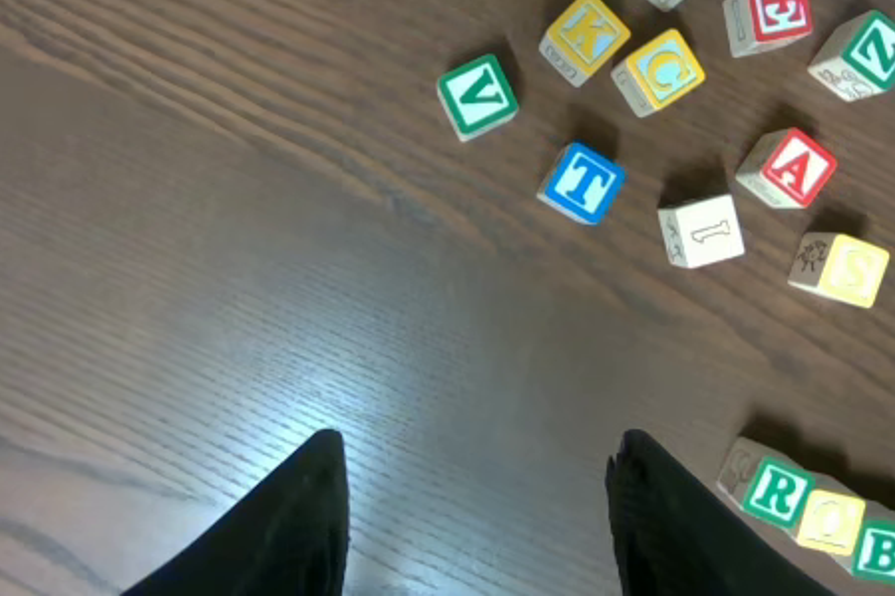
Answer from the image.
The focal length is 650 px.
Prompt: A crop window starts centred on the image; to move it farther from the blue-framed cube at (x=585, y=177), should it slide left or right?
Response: left

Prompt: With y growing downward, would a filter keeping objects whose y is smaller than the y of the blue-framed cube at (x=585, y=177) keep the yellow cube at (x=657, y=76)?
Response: yes

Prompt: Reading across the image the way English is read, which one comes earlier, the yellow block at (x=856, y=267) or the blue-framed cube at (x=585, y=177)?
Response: the blue-framed cube

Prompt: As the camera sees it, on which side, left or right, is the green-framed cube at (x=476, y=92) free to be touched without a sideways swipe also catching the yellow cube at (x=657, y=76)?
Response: left

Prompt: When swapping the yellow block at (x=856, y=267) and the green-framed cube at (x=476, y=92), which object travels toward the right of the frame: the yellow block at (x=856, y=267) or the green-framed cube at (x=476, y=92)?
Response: the green-framed cube

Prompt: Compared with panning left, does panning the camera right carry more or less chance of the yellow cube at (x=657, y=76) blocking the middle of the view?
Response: more

